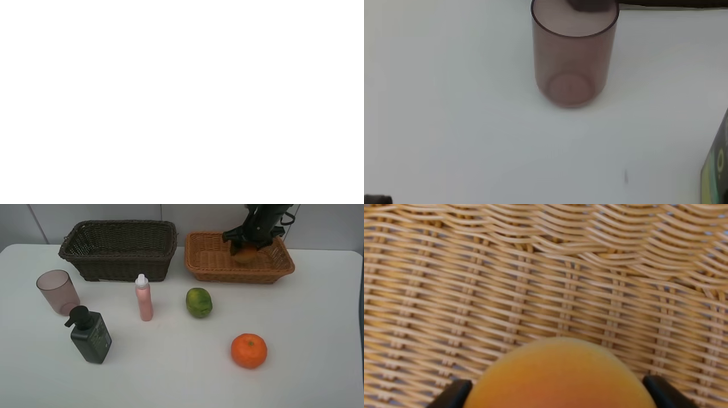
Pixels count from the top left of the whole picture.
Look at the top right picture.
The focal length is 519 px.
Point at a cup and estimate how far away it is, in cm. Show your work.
Position in the image: (573, 42)
Opposite edges: (533, 44), (612, 44)
Size in pixels = 612 - 533 = 79 px
Physical size ≈ 6.3 cm
Depth = focal length × physical size / size in pixels = 519 × 6.3 / 79 = 41.4 cm
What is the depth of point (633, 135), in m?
0.446
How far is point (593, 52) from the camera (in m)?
0.407
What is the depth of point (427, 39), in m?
0.519
